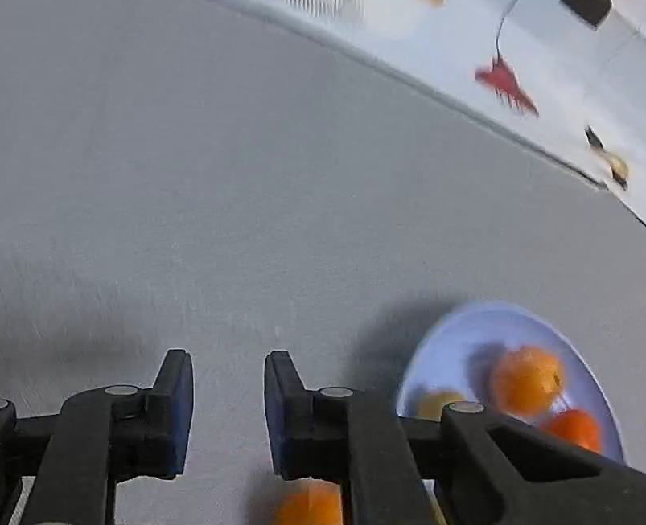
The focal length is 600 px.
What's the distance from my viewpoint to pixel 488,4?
49.6 centimeters
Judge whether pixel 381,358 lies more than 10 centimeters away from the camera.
Yes
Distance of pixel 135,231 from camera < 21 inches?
Yes
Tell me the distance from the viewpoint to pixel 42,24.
25.2 centimeters
